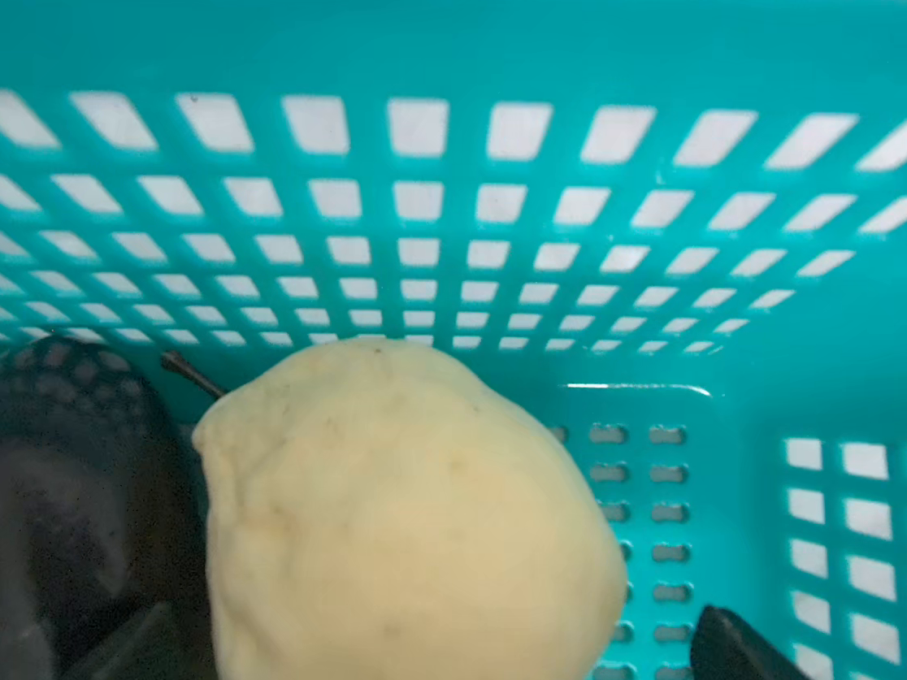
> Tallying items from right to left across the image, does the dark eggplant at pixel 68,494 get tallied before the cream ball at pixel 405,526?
No.
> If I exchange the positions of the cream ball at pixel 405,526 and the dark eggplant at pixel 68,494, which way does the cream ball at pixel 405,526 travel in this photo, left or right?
Left.
